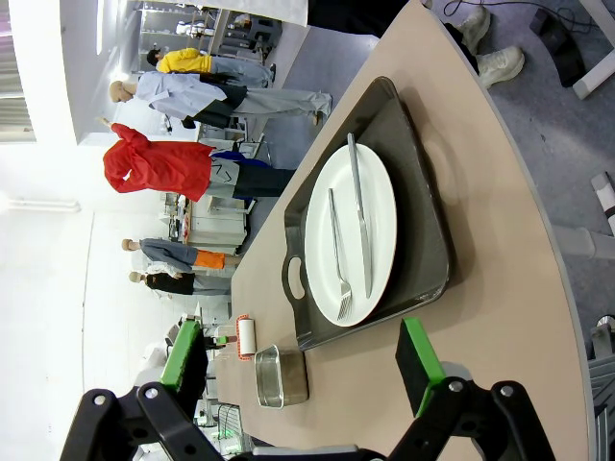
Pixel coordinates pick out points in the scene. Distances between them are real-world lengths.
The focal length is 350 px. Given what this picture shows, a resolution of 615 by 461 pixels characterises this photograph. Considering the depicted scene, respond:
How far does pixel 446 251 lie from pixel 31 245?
19.973 ft

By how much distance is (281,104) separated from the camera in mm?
2341

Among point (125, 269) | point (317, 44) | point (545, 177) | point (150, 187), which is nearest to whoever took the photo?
point (545, 177)

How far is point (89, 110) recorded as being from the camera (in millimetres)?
3853

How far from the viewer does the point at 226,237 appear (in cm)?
452.7

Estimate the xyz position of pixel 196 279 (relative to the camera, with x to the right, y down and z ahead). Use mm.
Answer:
(-1649, 619, 4946)

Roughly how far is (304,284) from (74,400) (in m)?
5.285

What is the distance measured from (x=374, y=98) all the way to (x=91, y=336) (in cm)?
553.6

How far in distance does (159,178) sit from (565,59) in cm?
253.7

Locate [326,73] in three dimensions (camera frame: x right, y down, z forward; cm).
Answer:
(14.8, -133.7, 263.0)

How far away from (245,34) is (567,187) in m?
4.550

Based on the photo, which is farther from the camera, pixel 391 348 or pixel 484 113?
pixel 391 348

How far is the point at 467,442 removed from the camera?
0.272 meters

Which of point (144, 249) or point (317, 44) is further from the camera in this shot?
point (144, 249)

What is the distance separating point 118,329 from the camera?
15.542ft

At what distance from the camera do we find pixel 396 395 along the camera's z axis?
38.7cm

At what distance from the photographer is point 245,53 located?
4.425 metres

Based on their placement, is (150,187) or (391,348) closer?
(391,348)

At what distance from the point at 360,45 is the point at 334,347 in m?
2.229

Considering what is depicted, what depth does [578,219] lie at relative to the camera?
843 millimetres

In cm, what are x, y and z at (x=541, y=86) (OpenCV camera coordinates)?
(81.8, -52.7, 94.5)

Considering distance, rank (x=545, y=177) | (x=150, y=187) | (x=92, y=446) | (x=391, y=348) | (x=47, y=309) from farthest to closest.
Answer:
(x=47, y=309)
(x=150, y=187)
(x=545, y=177)
(x=391, y=348)
(x=92, y=446)

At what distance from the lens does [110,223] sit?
5.260m
